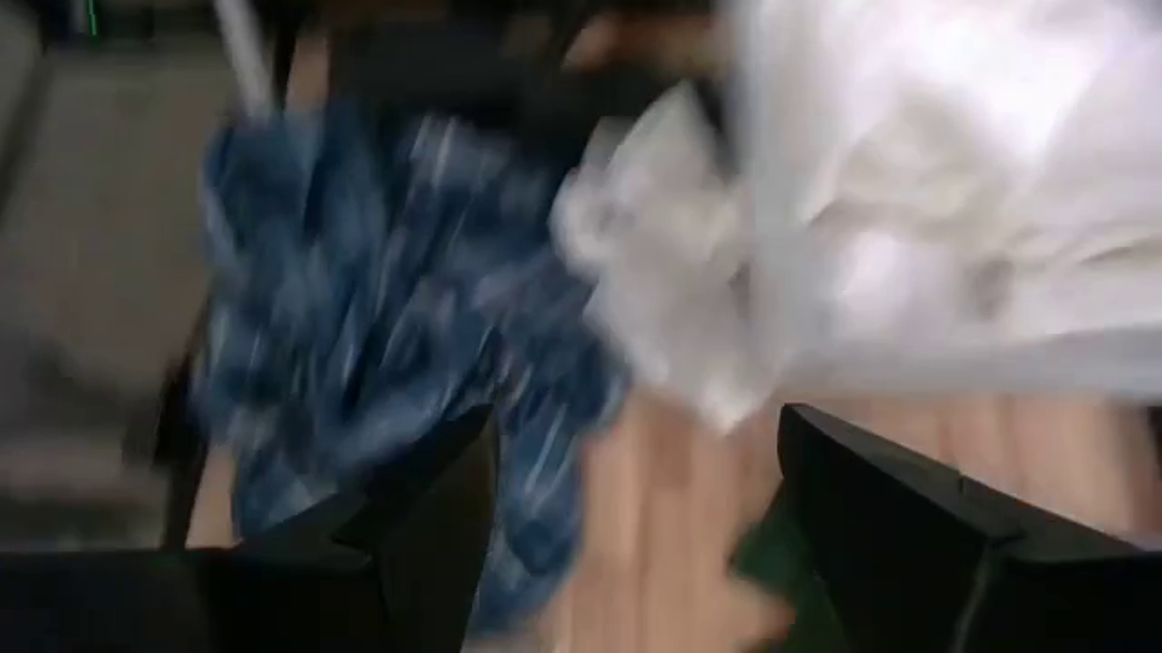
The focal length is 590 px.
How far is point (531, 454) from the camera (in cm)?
40.1
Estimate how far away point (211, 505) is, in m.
0.475
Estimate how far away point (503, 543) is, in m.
0.398
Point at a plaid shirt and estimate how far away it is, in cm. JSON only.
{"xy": [402, 300], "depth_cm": 38.5}
